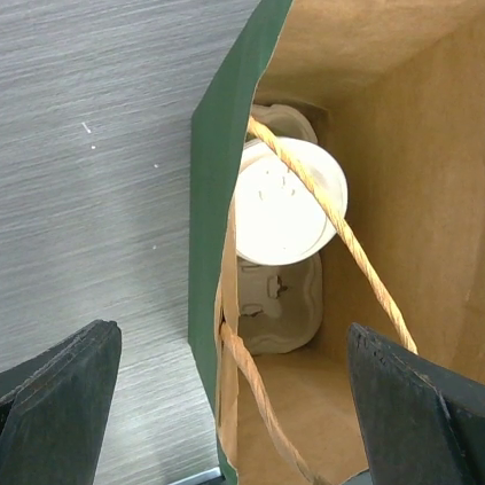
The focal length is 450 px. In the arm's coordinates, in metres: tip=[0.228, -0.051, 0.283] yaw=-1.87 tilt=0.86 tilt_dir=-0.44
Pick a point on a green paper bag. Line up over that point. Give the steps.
Green paper bag: pixel (445, 101)
Spot straight below the gripper: (187, 286)
Offset right in the image ≈ 0.125 m
Offset up in the image ≈ 0.108 m
Image right, in the arm's axes = (cos(yaw), sin(yaw)) = (cos(-1.87), sin(-1.87)) = (-0.295, -0.956)
Image up, in the arm's axes = (-sin(yaw), cos(yaw)) = (0.956, -0.295)
Move = offset right × image right + offset up × image up = 0.125 × (-0.295, -0.956) + 0.108 × (0.956, -0.295) = (0.066, -0.151) m
New position = tip + move = (0.228, -0.051) + (0.066, -0.151) = (0.294, -0.202) m
Length of the move = √(0.066² + (-0.151)²) = 0.165 m
Lined up before moving (within 0.02 m)? 0.165 ≥ 0.02, so no
